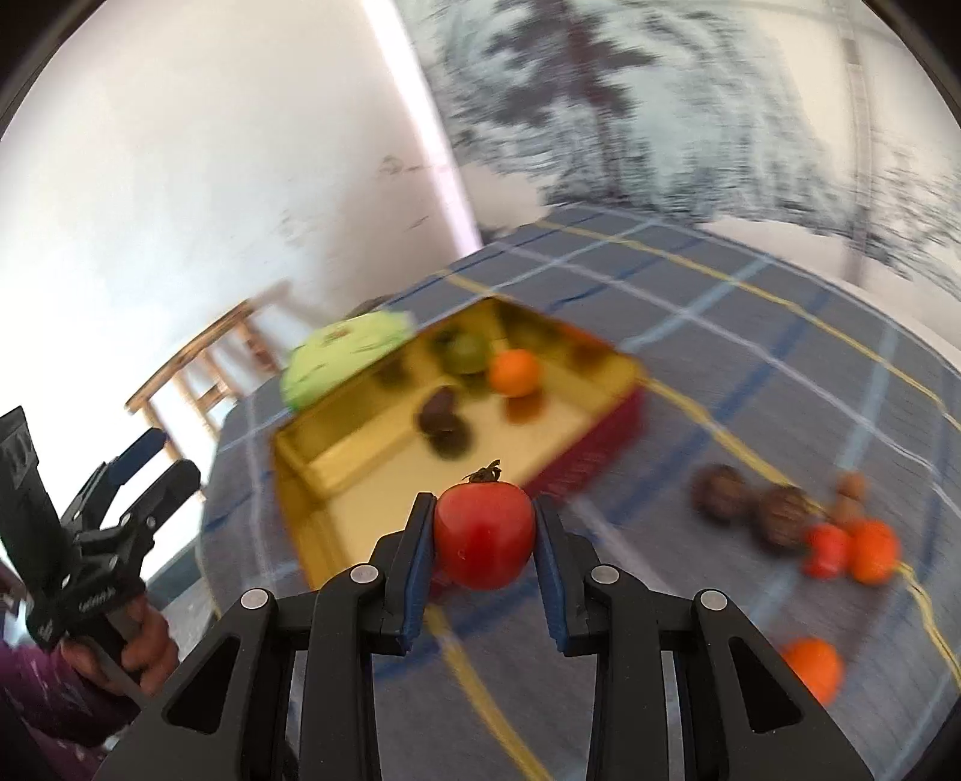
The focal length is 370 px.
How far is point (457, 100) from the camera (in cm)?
69.4
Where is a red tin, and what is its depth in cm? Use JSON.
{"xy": [301, 511], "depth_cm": 23.2}
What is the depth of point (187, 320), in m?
0.72
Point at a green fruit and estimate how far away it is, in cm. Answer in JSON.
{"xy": [466, 353], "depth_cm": 31.2}
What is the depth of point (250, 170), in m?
0.65
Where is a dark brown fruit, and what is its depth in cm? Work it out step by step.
Pixel: (439, 412)
Opposite edges: (422, 432), (453, 388)
Size in the image = √((453 − 422)² + (432 − 388)²) = 54 px
Real size ≈ 4.0 cm
Depth = focal length × real size / size in the image = 370 × 4.0 / 54 = 27.4 cm
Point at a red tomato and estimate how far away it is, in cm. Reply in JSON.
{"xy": [484, 535], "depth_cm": 9.7}
